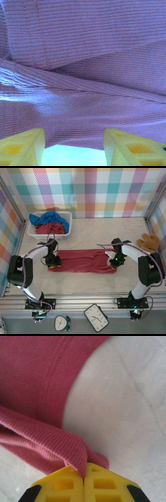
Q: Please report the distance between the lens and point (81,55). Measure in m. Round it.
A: 0.09
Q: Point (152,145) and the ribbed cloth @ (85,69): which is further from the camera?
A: ribbed cloth @ (85,69)
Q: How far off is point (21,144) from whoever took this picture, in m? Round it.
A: 0.07
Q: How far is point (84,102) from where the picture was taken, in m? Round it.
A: 0.10
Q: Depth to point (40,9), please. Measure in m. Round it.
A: 0.07
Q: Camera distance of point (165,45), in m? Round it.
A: 0.10
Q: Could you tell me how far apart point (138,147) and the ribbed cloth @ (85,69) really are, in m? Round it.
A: 0.06
